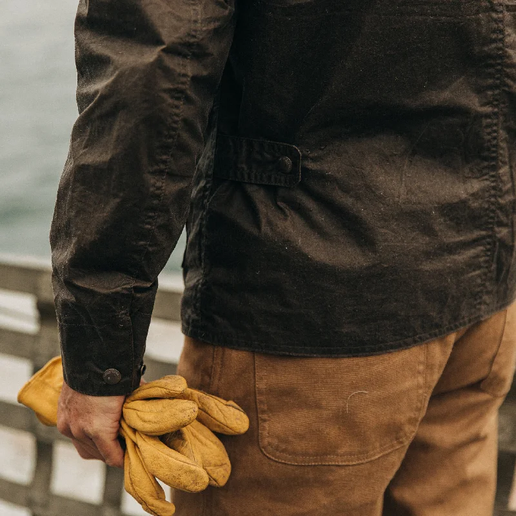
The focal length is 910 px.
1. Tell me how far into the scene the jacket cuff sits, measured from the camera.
I'd say 86.3cm.
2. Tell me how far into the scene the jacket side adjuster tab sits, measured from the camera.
I'd say 88.1cm.
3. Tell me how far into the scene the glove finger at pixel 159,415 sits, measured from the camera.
I'd say 87.3cm.
